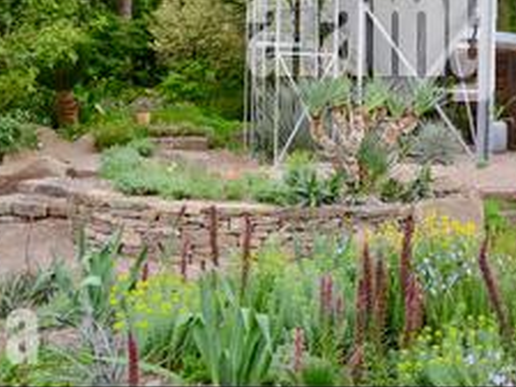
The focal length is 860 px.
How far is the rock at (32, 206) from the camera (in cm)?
878.1
